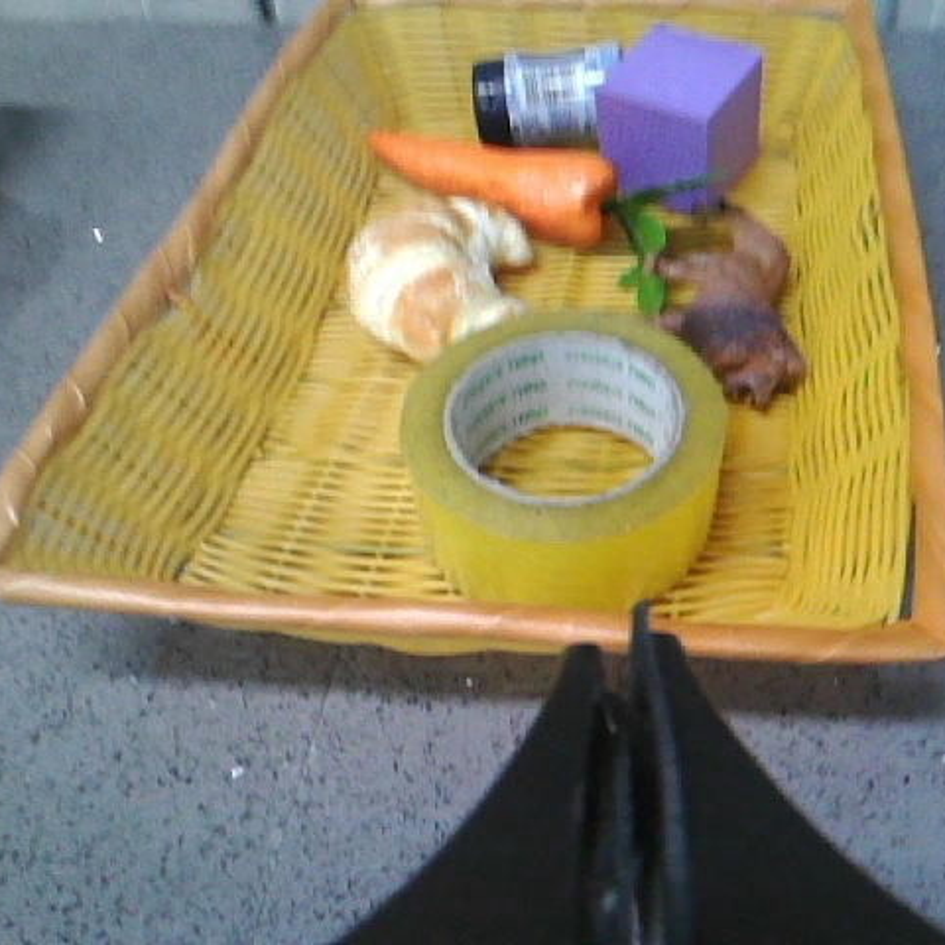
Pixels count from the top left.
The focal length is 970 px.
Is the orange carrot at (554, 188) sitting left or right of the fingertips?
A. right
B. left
B.
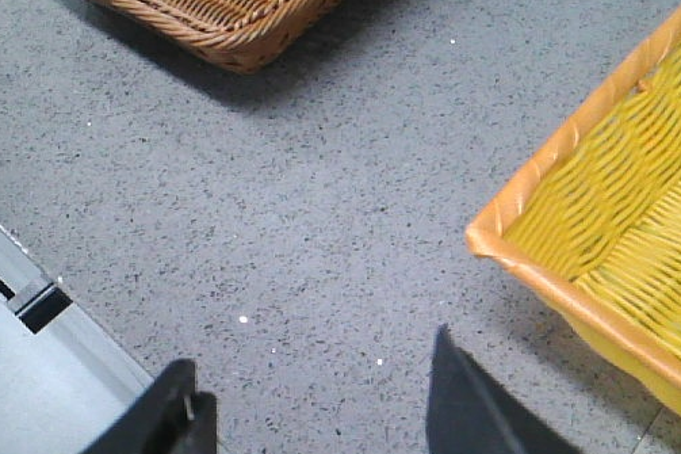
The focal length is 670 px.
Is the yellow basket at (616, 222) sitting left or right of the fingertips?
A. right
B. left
A.
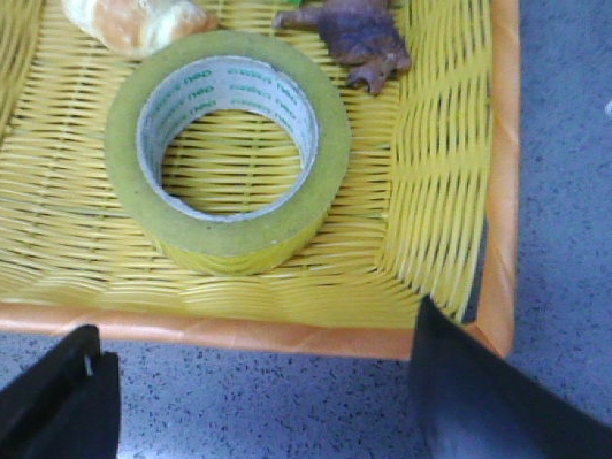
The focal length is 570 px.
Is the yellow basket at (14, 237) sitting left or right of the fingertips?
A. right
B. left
B.
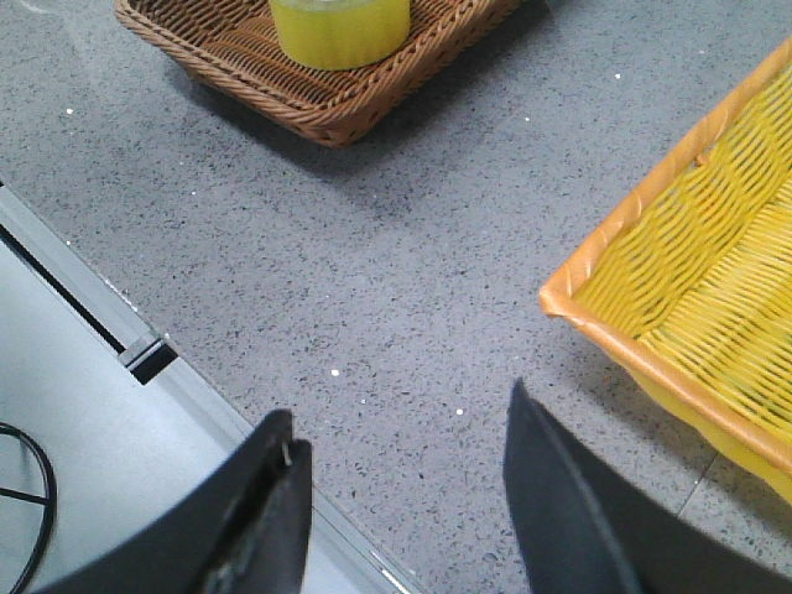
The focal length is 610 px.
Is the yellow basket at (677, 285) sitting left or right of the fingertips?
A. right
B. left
A.
